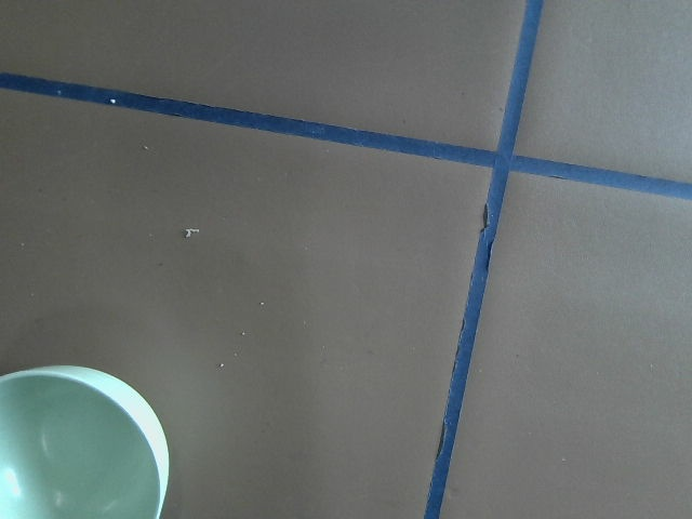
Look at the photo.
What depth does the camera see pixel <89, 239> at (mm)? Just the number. 332
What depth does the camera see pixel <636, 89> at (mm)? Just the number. 312
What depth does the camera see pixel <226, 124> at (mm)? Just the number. 320
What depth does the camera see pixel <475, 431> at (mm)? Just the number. 342
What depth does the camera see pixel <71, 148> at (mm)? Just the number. 324
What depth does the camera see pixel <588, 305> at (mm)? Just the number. 330
